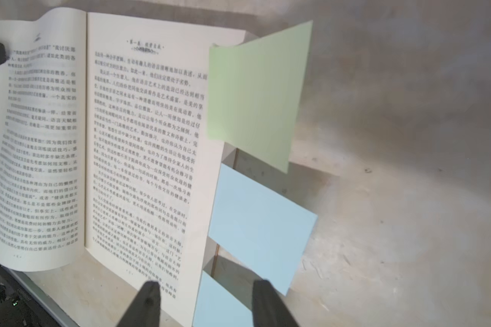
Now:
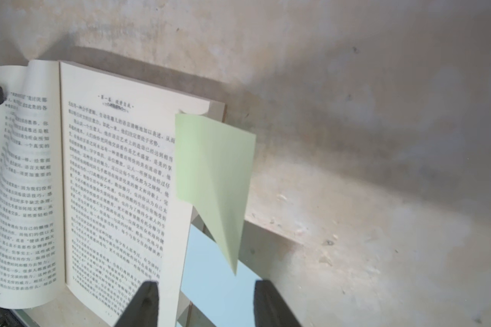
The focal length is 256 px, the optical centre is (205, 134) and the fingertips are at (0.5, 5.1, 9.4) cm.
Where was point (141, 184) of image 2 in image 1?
[169, 128]
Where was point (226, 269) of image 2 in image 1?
[262, 202]
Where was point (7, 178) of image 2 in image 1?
[27, 135]
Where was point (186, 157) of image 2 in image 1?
[220, 91]
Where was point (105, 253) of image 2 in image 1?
[128, 208]
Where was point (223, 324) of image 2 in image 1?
[253, 266]
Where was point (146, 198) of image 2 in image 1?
[174, 142]
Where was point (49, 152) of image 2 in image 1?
[75, 104]
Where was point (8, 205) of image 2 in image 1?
[30, 162]
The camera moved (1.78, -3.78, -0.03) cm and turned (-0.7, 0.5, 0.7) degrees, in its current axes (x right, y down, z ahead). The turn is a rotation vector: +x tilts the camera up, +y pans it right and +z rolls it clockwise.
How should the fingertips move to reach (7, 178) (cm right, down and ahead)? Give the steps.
In image 1: (27, 135)
Lens distortion: small
Without the rotation = (27, 135) rotated by (0.7, -0.5, -0.7) degrees = (24, 134)
Shift in y = 134 − 178 = -44 px
Pixels from centre = 134 − 134 = 0 px
Depth = (focal length × move down − pixels from centre × move ahead) ÷ shift = (256 × (-3.78) − 0 × (-0.03)) ÷ (-44) = (-967.68 − 0) ÷ (-44) = -967.68 ÷ (-44) = 22.0 cm
Right of the camera ≈ -17.1 cm
Down from the camera ≈ 3.5 cm
From the fingertips = (right, down, depth) − fingertips = (-17.1, 3.5, 22.0) − (0.5, 5.1, 9.4) = (-17.6, -1.6, 12.6) cm
Would the fingertips close on that exact spot? no
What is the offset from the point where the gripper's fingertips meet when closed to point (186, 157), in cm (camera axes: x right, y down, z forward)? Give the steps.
In image 1: (220, 91)
Lens distortion: small
Without the rotation = (220, 91) rotated by (0.7, -0.5, -0.7) degrees = (217, 88)
Shift in y = 88 − 157 = -69 px
Pixels from centre = 88 − 134 = -46 px
Depth = (focal length × move down − pixels from centre × move ahead) ÷ shift = (256 × (-3.78) − (-46) × (-0.03)) ÷ (-69) = (-967.68 − 1.38) ÷ (-69) = -969.06 ÷ (-69) = 14.0 cm
Right of the camera ≈ -1.0 cm
Down from the camera ≈ 1.1 cm
From the fingertips = (right, down, depth) − fingertips = (-1.0, 1.1, 14.0) − (0.5, 5.1, 9.4) = (-1.5, -4.0, 4.6) cm
Would the fingertips close on that exact spot? no
